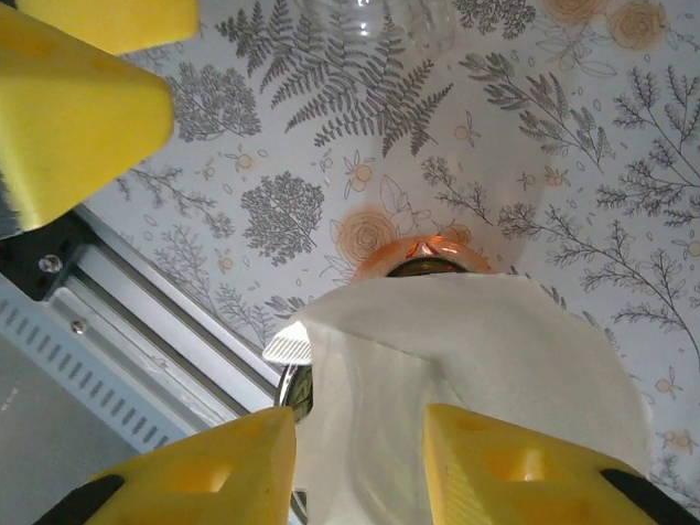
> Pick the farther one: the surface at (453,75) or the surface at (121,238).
the surface at (121,238)
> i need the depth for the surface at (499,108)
about 26.5 cm
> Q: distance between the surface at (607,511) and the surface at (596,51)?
about 27.8 cm
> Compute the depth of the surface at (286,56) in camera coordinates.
about 28.0 cm
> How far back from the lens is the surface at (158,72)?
about 29.3 cm
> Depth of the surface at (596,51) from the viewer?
about 25.3 cm
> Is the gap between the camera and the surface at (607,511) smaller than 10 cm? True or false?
true
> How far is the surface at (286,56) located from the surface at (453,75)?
about 10.9 cm
